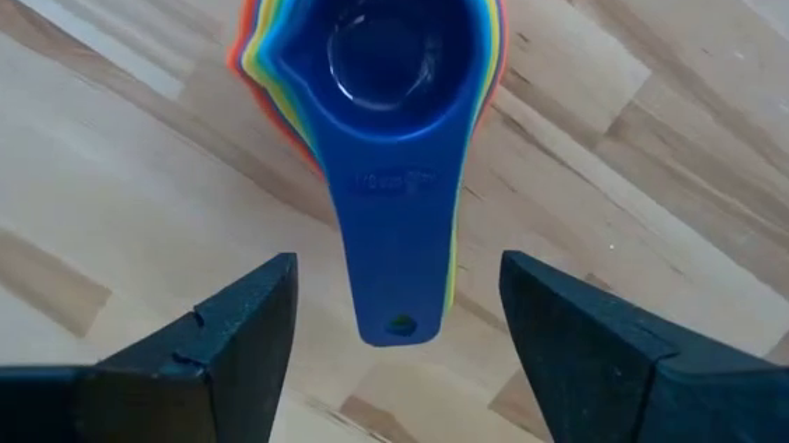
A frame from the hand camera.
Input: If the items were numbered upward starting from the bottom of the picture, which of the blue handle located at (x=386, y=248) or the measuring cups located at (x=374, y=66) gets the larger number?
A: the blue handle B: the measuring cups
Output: B
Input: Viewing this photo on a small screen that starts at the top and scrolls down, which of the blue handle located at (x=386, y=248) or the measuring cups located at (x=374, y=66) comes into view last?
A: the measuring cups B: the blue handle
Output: B
